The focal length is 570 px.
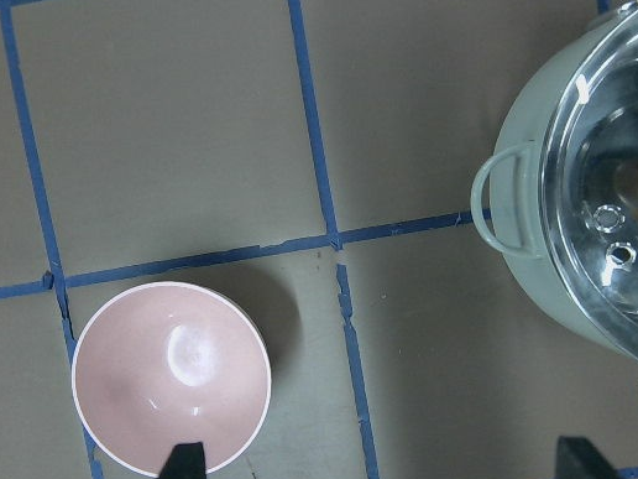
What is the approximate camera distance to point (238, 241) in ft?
1.584

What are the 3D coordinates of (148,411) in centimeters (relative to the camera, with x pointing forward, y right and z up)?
(47.5, -14.1, -14.2)

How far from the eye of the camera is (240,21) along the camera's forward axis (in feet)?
1.540

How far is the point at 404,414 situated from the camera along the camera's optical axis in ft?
1.587

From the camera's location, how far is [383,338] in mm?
480

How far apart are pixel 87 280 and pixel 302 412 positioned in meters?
0.216

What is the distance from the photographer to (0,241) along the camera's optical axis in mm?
495

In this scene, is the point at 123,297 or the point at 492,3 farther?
the point at 492,3

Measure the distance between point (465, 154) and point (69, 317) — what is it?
0.362 m

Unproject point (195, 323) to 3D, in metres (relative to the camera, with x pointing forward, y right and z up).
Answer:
(0.476, -0.102, -0.070)

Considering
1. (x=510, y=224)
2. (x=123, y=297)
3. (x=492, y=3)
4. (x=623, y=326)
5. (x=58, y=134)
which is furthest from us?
(x=58, y=134)

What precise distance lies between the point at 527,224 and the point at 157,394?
327 millimetres

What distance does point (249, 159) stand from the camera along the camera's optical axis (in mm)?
477

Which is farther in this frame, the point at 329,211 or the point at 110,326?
the point at 329,211

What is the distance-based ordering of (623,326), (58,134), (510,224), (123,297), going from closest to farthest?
1. (623,326)
2. (510,224)
3. (123,297)
4. (58,134)

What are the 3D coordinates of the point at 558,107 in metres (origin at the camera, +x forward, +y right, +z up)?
(0.335, 0.141, 0.078)

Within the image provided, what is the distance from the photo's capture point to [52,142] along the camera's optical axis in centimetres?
48.6

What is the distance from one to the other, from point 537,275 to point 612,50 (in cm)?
14.7

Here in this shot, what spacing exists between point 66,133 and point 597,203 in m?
0.428

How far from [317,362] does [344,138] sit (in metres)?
0.190

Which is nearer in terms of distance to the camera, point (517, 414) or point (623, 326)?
point (623, 326)

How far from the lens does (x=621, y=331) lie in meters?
0.339

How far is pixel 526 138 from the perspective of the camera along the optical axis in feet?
1.203
